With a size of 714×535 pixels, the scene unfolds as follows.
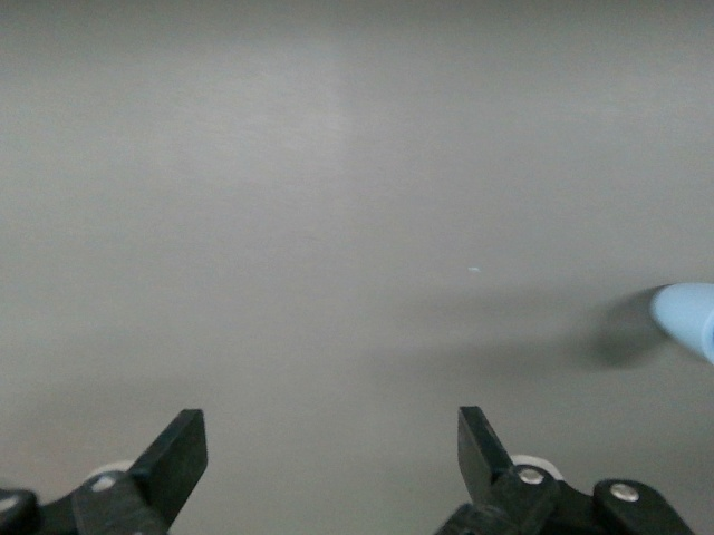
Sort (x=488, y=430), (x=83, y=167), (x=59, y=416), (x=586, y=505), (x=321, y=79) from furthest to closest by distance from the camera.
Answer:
(x=59, y=416) > (x=83, y=167) > (x=321, y=79) > (x=488, y=430) > (x=586, y=505)

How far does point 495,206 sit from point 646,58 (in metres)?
0.213

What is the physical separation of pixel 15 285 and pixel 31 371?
4.48 inches

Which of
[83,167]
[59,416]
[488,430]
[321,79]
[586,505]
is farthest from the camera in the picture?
[59,416]

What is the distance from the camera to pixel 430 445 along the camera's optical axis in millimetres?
536

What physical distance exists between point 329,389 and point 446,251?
0.723 ft

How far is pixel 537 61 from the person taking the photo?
17.90 inches

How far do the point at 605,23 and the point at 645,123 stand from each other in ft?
0.365

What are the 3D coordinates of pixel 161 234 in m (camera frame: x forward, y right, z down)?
(0.513, -0.237, -0.045)

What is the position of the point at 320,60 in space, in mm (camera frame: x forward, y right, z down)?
(468, -43, -230)

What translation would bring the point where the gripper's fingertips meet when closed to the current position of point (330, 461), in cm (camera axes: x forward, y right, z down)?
(38.5, -2.8, 18.0)

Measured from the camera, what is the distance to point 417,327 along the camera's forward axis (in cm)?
51.2

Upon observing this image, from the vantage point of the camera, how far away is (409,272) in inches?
19.75

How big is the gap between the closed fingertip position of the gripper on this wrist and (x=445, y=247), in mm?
359

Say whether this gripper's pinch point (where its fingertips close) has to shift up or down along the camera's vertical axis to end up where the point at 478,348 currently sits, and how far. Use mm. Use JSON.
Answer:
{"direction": "down", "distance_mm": 28}

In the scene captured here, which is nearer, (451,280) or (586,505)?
(586,505)

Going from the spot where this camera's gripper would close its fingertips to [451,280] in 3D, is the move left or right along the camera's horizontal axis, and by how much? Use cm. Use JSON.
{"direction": "right", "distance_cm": 11.5}

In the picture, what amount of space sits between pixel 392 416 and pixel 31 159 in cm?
53.1

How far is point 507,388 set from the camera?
0.517 metres

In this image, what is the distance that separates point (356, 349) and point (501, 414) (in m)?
0.193

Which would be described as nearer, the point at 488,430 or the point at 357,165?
the point at 488,430

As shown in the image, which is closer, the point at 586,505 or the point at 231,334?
the point at 586,505

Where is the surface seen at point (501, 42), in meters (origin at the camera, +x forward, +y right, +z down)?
(0.454, 0.149, -0.243)

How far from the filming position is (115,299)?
0.531 metres

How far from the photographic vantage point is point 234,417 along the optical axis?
54.8 centimetres

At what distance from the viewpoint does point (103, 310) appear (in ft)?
1.754

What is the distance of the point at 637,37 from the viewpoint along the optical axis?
44.4cm
